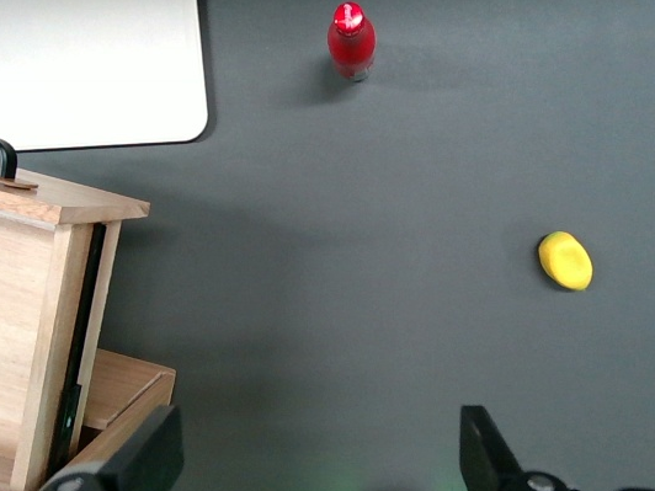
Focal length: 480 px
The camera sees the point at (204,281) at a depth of 26.7 in.
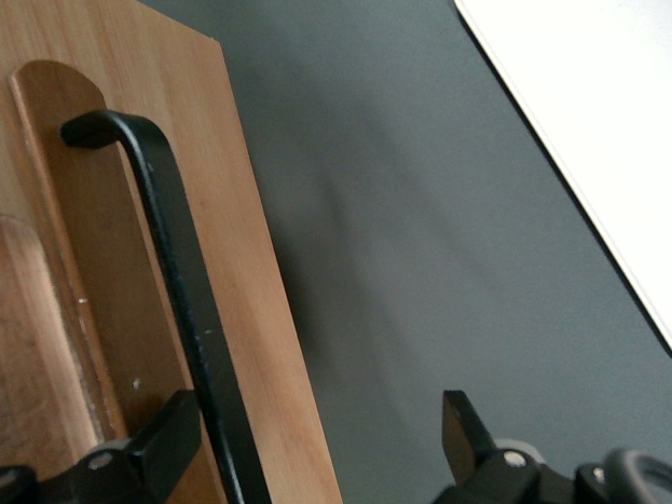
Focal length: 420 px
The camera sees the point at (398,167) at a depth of 14.5 in.
